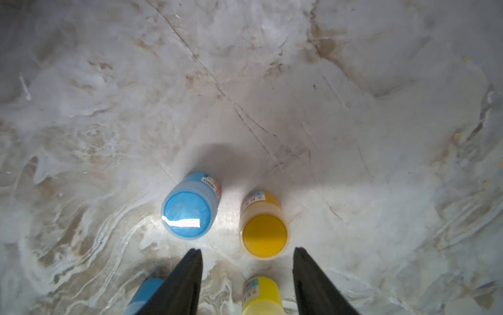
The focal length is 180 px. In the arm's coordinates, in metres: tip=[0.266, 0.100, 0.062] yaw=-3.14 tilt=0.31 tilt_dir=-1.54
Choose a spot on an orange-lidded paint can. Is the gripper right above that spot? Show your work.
Orange-lidded paint can: pixel (264, 234)
Going straight down, the gripper lands at: (249, 235)
Error right in the image ≈ 0.010 m
Error up in the image ≈ 0.001 m
Image right, in the arm's axes = (cos(yaw), sin(yaw)) = (cos(-3.14), sin(-3.14)) = (-1.000, -0.002)
Image up, in the arm's axes = (-sin(yaw), cos(yaw)) = (0.002, -1.000)
Move = error right · image right + error up · image up = 0.010 · (-1.000, -0.002) + 0.001 · (0.002, -1.000) = (-0.010, -0.001) m
Target = tip + move = (0.266, 0.100) + (-0.010, -0.001) = (0.256, 0.099) m
Length of the move = √((-0.010)² + (-0.001)²) = 0.010 m
Lined up (within 0.02 m)? 0.010 < 0.02, so yes
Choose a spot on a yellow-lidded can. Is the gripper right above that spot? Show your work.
Yellow-lidded can: pixel (261, 296)
Going straight down, the gripper lands at: (249, 235)
Error right in the image ≈ 0.010 m
Error up in the image ≈ -0.058 m
Image right, in the arm's axes = (cos(yaw), sin(yaw)) = (cos(-3.14), sin(-3.14)) = (-1.000, -0.002)
Image up, in the arm's axes = (-sin(yaw), cos(yaw)) = (0.002, -1.000)
Move = error right · image right + error up · image up = 0.010 · (-1.000, -0.002) + (-0.058) · (0.002, -1.000) = (-0.010, 0.058) m
Target = tip + move = (0.266, 0.100) + (-0.010, 0.058) = (0.256, 0.158) m
Length of the move = √((-0.010)² + 0.058²) = 0.059 m
Lined up (within 0.02 m)? 0.059 ≥ 0.02, so no
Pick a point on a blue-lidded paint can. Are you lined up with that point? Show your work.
Blue-lidded paint can: pixel (187, 212)
Going straight down, the gripper lands at: (249, 235)
Error right in the image ≈ -0.039 m
Error up in the image ≈ 0.015 m
Image right, in the arm's axes = (cos(yaw), sin(yaw)) = (cos(-3.14), sin(-3.14)) = (-1.000, -0.002)
Image up, in the arm's axes = (-sin(yaw), cos(yaw)) = (0.002, -1.000)
Move = error right · image right + error up · image up = -0.039 · (-1.000, -0.002) + 0.015 · (0.002, -1.000) = (0.039, -0.015) m
Target = tip + move = (0.266, 0.100) + (0.039, -0.015) = (0.305, 0.085) m
Length of the move = √(0.039² + (-0.015)²) = 0.042 m
Lined up (within 0.02 m)? 0.042 ≥ 0.02, so no
